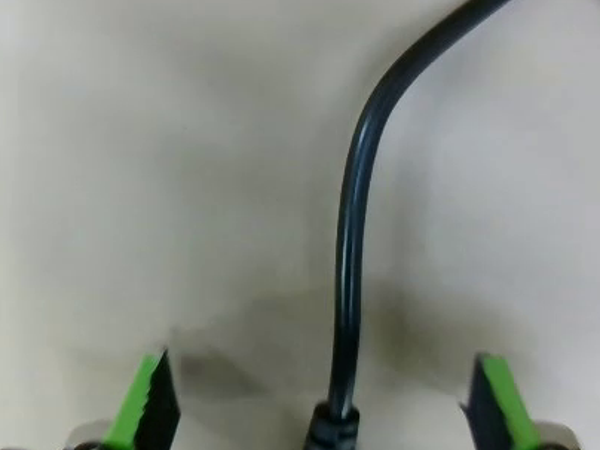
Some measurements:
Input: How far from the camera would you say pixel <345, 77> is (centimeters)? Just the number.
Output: 13.7
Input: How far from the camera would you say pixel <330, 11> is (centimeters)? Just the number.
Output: 13.3
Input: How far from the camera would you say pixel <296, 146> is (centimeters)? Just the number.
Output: 14.1
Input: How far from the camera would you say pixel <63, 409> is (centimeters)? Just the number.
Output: 16.0
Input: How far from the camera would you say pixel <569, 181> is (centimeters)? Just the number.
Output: 14.1
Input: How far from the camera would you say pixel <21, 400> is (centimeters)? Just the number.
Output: 16.0
